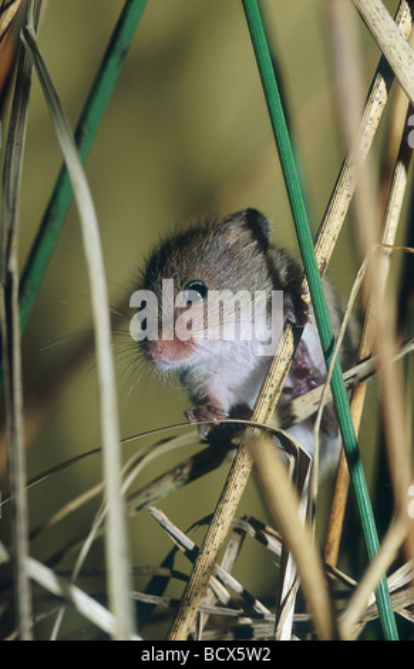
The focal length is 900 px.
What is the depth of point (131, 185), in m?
0.142
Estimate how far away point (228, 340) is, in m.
0.133
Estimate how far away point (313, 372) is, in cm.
13.5
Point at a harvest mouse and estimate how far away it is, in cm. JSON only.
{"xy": [231, 320], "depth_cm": 13.0}
